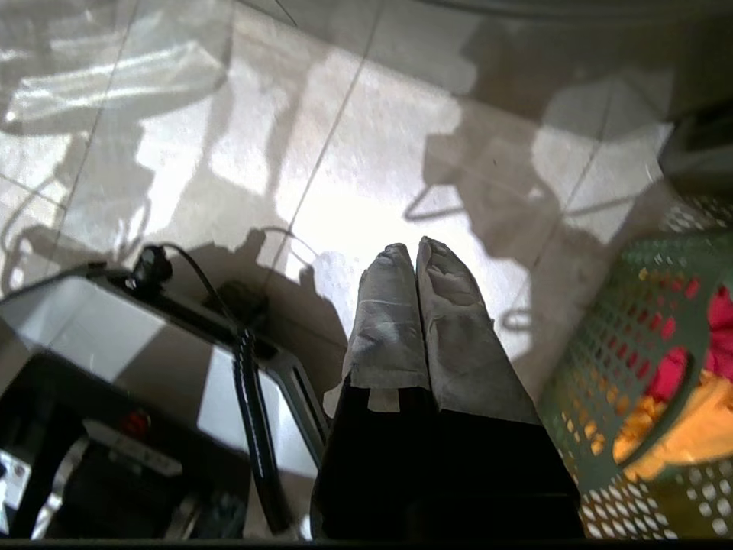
[INFO] depth of the spot at (206,162): 27.7 in.
[INFO] the spot at (631,198) camera range: 24.9 in.
[INFO] foreground pick, the spot at (657,154) vs the spot at (673,244): The spot at (673,244).
[INFO] less depth (the spot at (95,72) vs the spot at (15,337)): The spot at (15,337).
[INFO] depth at the spot at (85,211): 29.1 in.
[INFO] true distance the spot at (95,72) to the spot at (15,337): 16.2 in.
